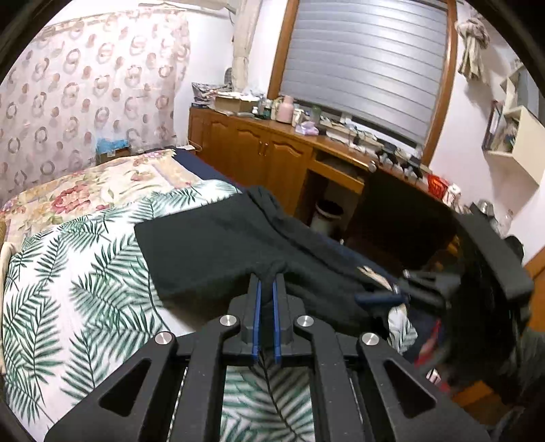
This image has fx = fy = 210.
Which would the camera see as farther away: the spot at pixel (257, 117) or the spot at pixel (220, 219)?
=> The spot at pixel (257, 117)
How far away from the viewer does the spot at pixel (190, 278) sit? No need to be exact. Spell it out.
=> Two hundred nineteen millimetres
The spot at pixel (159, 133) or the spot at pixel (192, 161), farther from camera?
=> The spot at pixel (159, 133)
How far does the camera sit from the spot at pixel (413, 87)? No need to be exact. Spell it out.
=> Nine hundred twenty-four millimetres
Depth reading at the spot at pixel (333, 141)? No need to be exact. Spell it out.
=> One thousand three hundred twenty-one millimetres
